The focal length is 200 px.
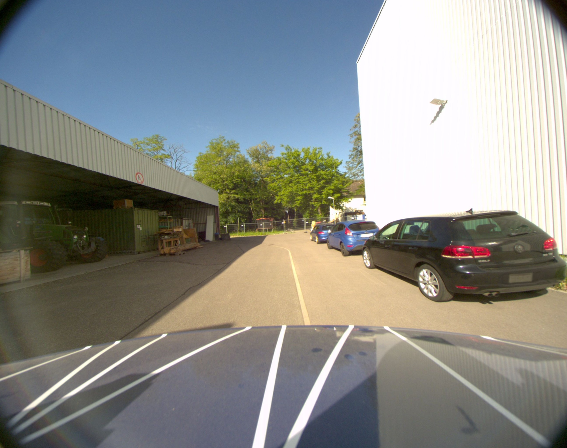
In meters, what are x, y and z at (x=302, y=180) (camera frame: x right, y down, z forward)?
(2.91, -7.28, 32.01)

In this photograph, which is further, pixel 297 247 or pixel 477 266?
pixel 297 247

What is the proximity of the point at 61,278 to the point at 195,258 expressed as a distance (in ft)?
15.4

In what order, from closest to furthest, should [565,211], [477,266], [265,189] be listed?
[477,266] → [565,211] → [265,189]

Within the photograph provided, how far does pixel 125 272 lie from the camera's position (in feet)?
25.9

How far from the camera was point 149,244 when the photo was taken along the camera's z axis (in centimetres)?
1359

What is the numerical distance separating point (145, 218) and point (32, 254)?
597 centimetres

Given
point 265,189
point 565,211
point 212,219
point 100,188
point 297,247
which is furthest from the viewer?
point 265,189

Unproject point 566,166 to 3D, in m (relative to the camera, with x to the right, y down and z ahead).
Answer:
(6.88, -1.45, 4.86)

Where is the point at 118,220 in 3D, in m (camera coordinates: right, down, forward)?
(-10.12, -0.33, 12.16)

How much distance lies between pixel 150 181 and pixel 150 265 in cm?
491

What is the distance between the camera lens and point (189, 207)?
2293cm

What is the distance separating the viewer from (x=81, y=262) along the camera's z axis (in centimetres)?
940

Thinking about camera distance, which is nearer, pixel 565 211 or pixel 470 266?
pixel 470 266

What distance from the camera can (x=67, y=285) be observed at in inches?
247

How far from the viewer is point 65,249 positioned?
8362 mm

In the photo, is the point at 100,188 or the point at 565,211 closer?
the point at 565,211

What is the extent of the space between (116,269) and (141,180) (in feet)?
15.4

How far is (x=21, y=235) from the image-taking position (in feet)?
25.7

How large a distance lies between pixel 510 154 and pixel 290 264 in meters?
7.91

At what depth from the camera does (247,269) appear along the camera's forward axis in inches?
299

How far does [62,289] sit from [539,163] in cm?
1383

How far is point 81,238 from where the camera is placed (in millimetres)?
8768
